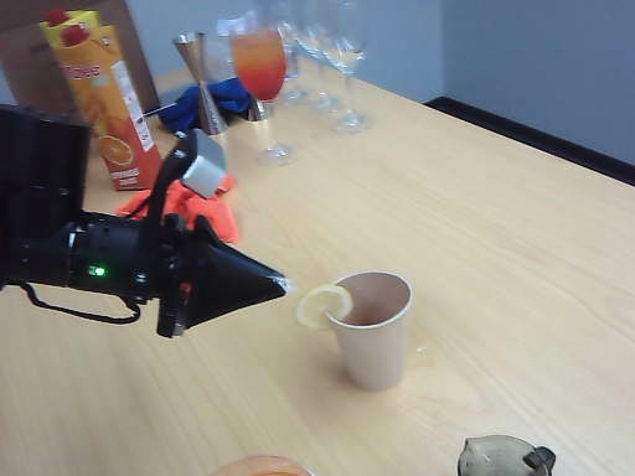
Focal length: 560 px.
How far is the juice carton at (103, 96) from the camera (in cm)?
78.6
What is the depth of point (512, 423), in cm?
46.9
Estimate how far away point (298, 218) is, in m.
0.76
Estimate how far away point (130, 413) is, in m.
0.55
